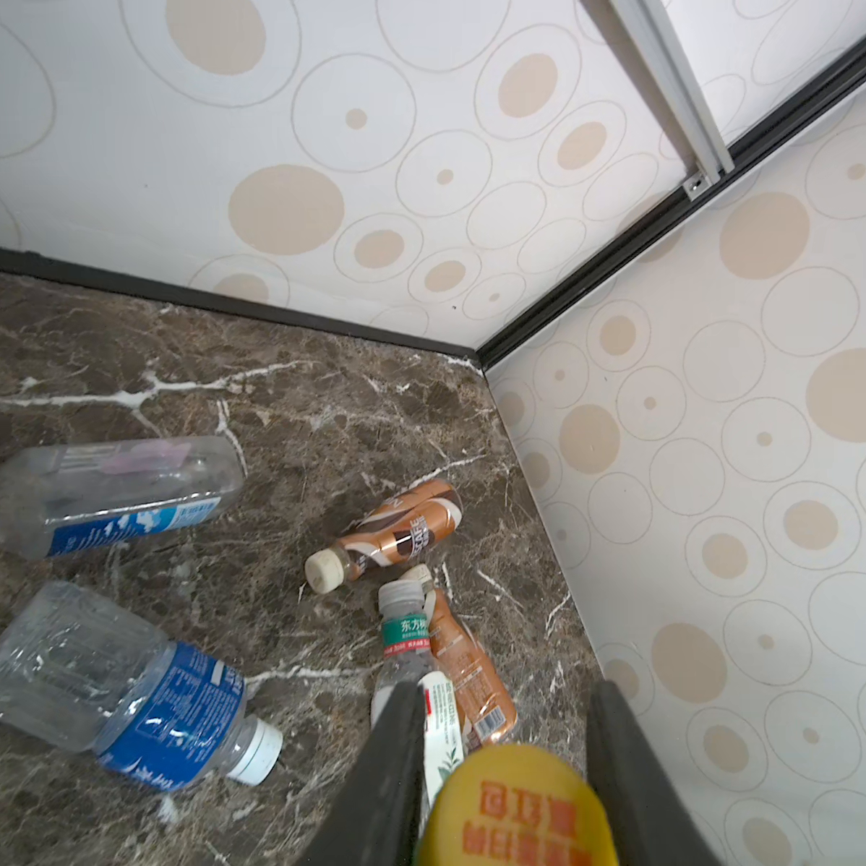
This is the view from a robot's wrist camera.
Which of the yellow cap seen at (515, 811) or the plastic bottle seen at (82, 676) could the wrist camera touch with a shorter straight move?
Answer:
The yellow cap
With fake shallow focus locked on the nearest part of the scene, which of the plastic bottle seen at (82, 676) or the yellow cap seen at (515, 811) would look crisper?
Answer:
The yellow cap
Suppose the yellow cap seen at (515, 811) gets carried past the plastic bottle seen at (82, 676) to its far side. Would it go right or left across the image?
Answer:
Left
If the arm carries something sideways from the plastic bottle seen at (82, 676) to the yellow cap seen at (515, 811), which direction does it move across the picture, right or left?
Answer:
Right
